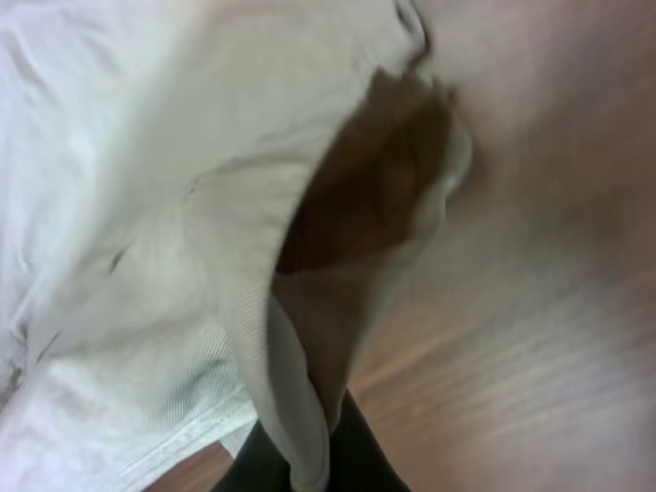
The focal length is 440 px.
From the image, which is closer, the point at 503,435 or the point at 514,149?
the point at 514,149

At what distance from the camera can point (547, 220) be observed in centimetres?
24.8

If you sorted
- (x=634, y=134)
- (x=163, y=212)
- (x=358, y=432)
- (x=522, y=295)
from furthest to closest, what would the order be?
(x=163, y=212) → (x=522, y=295) → (x=634, y=134) → (x=358, y=432)

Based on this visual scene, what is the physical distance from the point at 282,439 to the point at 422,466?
29.8cm

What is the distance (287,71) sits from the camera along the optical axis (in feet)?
0.893

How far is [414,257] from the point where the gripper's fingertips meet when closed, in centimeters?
19.1

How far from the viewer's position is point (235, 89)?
288 mm

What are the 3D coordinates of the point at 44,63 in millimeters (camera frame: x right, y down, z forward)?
(-223, -143, 335)

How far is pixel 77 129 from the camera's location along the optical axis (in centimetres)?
34.1

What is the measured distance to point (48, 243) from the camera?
38.5cm

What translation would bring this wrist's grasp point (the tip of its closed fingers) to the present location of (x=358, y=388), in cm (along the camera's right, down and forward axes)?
(2.6, 6.9, 22.9)

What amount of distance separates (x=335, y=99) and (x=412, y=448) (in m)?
0.248

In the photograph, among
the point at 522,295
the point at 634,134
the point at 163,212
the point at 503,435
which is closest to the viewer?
the point at 634,134

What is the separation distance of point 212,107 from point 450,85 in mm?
155

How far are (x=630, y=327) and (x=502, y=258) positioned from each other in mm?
76

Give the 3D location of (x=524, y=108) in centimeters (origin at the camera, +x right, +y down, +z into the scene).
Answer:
(10.3, -7.3, 23.7)

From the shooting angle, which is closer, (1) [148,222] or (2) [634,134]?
(2) [634,134]

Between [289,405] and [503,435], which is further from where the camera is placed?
[503,435]

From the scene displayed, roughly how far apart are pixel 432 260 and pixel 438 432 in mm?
126

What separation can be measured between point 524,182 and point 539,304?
0.072 m

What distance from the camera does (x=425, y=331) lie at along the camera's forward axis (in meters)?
0.293

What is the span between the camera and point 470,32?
235 millimetres

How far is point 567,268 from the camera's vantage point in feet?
0.826

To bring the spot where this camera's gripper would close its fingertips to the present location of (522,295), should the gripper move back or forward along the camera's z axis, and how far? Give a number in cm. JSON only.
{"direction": "forward", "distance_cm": 17.0}

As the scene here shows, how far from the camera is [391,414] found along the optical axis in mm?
320

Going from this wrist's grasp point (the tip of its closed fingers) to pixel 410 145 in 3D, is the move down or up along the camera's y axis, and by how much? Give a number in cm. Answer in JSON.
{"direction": "up", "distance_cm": 9.2}

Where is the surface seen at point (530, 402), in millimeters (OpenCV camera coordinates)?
(127, 98, 282)
